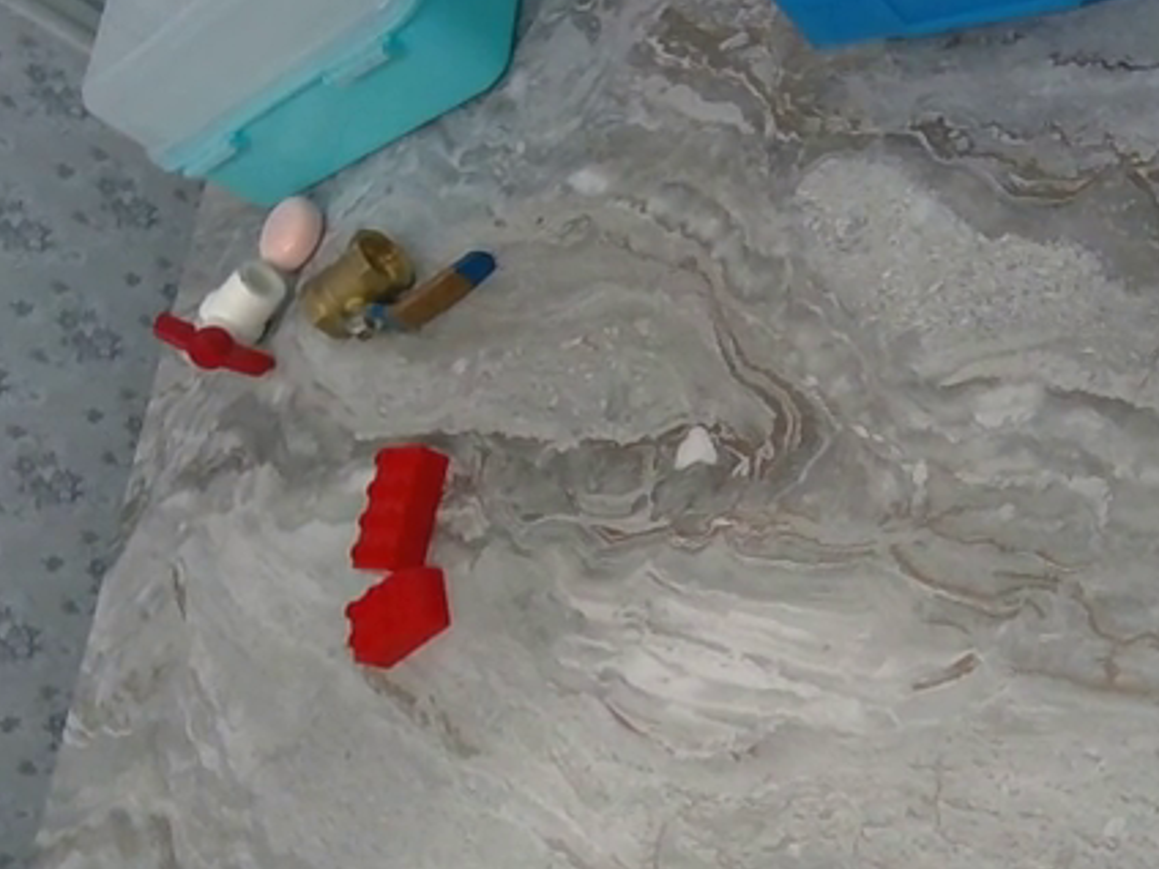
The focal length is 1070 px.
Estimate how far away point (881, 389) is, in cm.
39.0
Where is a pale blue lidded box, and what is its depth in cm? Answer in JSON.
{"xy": [310, 28], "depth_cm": 57.2}
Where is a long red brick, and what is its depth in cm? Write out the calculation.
Position in the image: (403, 504)
Endpoints: (385, 573), (417, 446)
Apparent span = √((417 − 385)² + (573 − 446)²) = 131 px
Physical span ≈ 6.4 cm
Depth = focal length × physical span / apparent span = 1070 × 6.4 / 131 = 52.3 cm
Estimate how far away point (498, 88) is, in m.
0.605
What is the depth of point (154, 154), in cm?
67.1
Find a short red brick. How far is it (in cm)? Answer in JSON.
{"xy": [400, 616], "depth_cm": 49.5}
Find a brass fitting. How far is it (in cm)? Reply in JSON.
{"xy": [359, 280], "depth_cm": 58.3}
